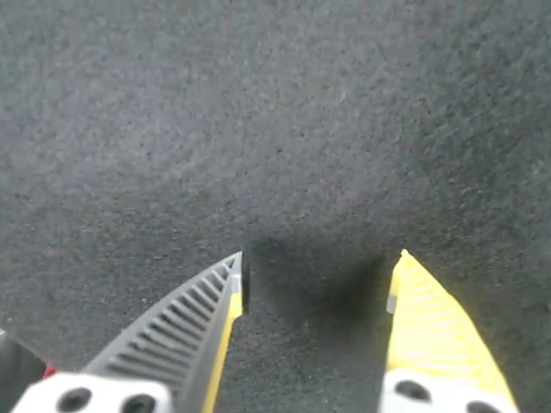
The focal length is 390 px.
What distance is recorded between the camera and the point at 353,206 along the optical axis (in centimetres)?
13.2

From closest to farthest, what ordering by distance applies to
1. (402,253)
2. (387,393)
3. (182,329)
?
(387,393) < (182,329) < (402,253)

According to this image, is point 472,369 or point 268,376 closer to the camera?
point 472,369

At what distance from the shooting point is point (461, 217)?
5.21 inches

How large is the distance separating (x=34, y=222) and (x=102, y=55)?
0.06 m

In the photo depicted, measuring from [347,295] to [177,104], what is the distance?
90 mm

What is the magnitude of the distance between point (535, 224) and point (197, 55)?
12.3 centimetres

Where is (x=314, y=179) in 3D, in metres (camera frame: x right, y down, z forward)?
(0.016, -0.007, 0.129)

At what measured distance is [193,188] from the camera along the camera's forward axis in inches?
5.18

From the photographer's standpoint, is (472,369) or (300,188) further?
(300,188)

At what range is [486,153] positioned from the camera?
12.4 centimetres

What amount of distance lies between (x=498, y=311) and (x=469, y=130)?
7.1cm

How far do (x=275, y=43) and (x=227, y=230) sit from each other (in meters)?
0.06

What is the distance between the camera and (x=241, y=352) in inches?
6.17

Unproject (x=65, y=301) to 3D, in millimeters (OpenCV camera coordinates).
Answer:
(-77, 38, 150)

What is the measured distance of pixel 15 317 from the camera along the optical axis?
15.3 cm

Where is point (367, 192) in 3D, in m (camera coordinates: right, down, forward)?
(0.034, -0.003, 0.130)

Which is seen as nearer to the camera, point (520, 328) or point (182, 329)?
point (182, 329)

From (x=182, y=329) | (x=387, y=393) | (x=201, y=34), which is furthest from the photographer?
(x=201, y=34)

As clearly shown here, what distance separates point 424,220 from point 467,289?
0.03m

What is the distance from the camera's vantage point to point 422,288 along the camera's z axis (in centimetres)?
10.9

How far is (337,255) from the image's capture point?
13.9cm

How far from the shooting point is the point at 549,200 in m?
0.13
